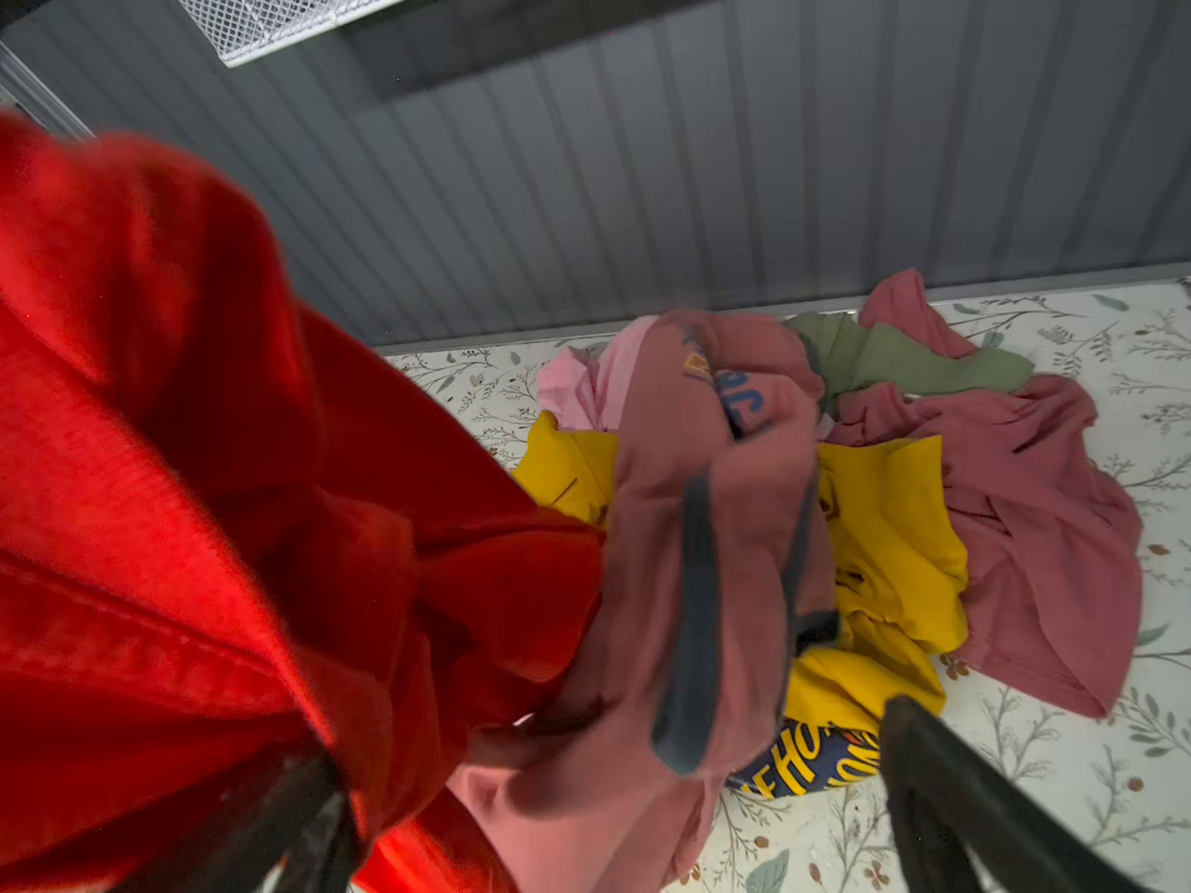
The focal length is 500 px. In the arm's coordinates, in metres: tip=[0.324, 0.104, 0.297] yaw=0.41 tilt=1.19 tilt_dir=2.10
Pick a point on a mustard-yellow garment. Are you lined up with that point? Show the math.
Mustard-yellow garment: at (894, 525)
Spot straight below the gripper: (761, 837)
Error right in the picture ≈ 0.115 m
Error up in the picture ≈ 0.145 m
Picture right, in the arm's axes = (cos(yaw), sin(yaw)) = (cos(0.41), sin(0.41)) = (0.917, 0.399)
Picture up, in the arm's axes = (-sin(yaw), cos(yaw)) = (-0.399, 0.917)
Move = error right × picture right + error up × picture up = 0.115 × (0.917, 0.399) + 0.145 × (-0.399, 0.917) = (0.048, 0.179) m
Target = tip + move = (0.324, 0.104) + (0.048, 0.179) = (0.372, 0.283) m
Length of the move = √(0.048² + 0.179²) = 0.185 m
Lined up (within 0.02 m)? 0.185 ≥ 0.02, so no
